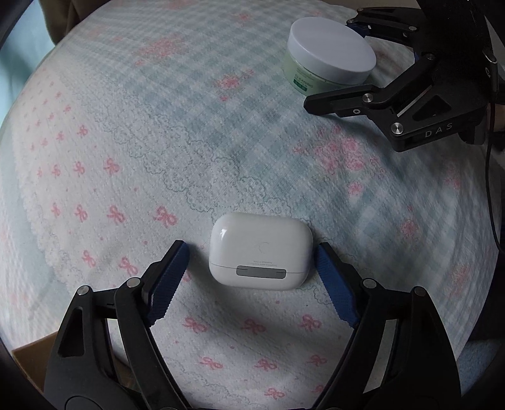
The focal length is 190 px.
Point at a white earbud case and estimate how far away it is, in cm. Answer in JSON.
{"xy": [260, 250], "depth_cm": 9.5}
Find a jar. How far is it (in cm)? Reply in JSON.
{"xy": [331, 56], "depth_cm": 8.9}
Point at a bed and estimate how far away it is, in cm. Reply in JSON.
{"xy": [177, 132], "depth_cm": 11.3}
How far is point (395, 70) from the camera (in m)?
0.132
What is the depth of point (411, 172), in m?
0.114
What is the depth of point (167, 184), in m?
0.108
